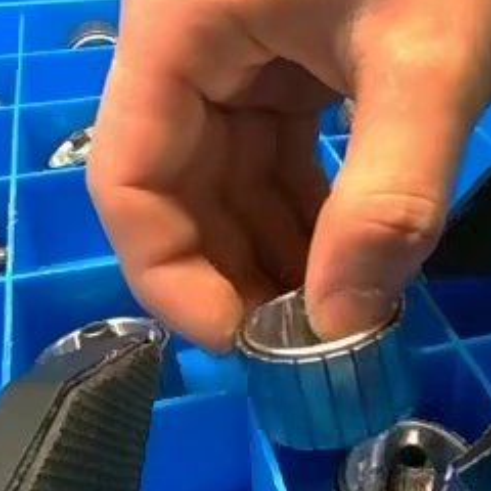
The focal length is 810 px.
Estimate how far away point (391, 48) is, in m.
0.137
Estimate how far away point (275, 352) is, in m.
0.150
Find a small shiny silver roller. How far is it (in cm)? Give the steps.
Position in the image: (320, 395)
Edges: (248, 382), (407, 354)
Span in pixels = √((407 - 248)² + (382 - 354)²) = 161 px
Physical span ≈ 3.1 cm
Depth = focal length × physical span / span in pixels = 810 × 3.1 / 161 = 15.6 cm
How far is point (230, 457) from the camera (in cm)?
17.9
